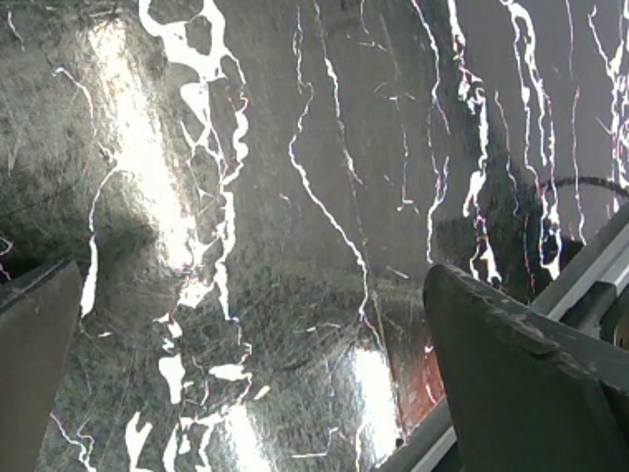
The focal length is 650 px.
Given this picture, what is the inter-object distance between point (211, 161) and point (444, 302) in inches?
2.95

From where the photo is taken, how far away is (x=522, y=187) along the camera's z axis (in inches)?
12.31

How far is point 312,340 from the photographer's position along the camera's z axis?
0.217 meters

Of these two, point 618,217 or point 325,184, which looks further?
point 618,217

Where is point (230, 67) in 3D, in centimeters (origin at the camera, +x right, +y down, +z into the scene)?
(-2.4, -4.7, 17.8)

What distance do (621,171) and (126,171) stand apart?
1.105ft

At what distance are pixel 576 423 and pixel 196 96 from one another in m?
0.123

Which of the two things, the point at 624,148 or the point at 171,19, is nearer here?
the point at 171,19

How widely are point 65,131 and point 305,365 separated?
11.2 centimetres

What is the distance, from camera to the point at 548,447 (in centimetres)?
9.4

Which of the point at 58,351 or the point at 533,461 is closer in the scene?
the point at 533,461

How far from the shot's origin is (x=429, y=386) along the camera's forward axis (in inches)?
10.75

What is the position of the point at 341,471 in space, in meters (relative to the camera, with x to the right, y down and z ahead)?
(0.009, 0.084, 0.237)

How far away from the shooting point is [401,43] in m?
0.232

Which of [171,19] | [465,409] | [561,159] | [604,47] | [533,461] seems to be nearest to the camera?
[533,461]

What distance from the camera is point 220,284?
0.185 metres

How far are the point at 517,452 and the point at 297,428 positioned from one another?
0.122 metres

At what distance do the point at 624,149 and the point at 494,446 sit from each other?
34.0 centimetres

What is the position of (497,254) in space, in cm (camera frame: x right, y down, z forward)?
(8.2, 0.8, 30.2)

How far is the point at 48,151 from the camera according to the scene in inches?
5.61

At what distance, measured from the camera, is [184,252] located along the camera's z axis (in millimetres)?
174

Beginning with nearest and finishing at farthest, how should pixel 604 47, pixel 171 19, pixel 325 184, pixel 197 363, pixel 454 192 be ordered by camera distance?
pixel 171 19 → pixel 197 363 → pixel 325 184 → pixel 454 192 → pixel 604 47

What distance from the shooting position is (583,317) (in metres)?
0.382
